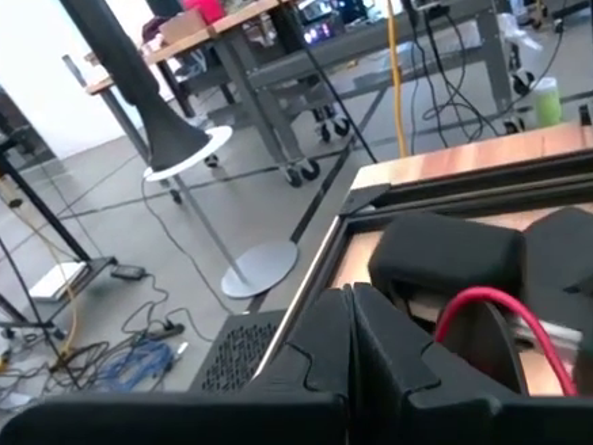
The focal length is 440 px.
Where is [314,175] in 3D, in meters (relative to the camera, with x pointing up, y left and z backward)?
(0.280, -0.109, -2.653)

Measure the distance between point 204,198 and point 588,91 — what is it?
2406mm

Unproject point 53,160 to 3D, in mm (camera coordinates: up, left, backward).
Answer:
(779, 3069, -5628)

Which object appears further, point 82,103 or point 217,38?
point 82,103

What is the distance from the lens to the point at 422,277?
11.7 cm

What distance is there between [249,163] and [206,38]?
1.21 metres

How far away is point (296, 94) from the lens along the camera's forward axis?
8.571 feet

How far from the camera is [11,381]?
7.046ft

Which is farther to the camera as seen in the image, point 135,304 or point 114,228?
point 114,228

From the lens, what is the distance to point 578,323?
0.12m

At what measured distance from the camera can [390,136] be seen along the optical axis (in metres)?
2.63

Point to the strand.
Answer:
(487, 295)

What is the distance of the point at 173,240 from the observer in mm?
2766

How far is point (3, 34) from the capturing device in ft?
16.66

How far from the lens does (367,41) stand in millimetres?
2015

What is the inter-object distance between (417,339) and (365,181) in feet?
2.01

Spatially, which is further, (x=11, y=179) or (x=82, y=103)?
(x=82, y=103)

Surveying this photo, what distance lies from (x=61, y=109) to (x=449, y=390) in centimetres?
639.5
